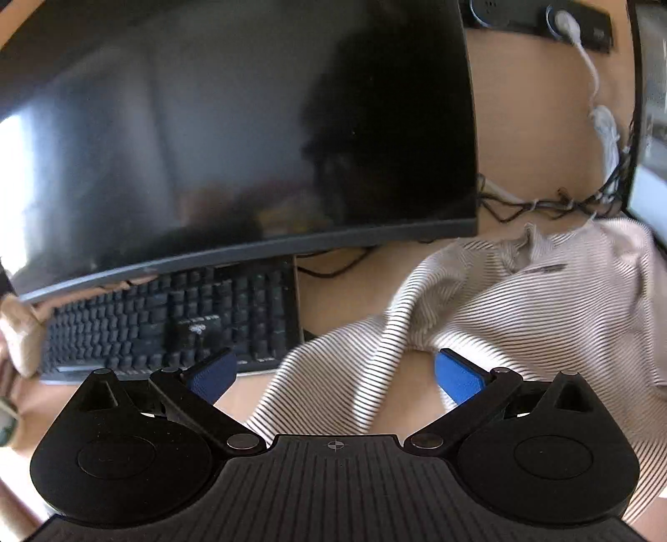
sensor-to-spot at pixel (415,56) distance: 19 centimetres
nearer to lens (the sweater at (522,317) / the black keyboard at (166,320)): The sweater
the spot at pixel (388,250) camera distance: 42 centimetres
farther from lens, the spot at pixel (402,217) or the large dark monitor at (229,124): The spot at pixel (402,217)
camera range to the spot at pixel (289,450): 6 centimetres
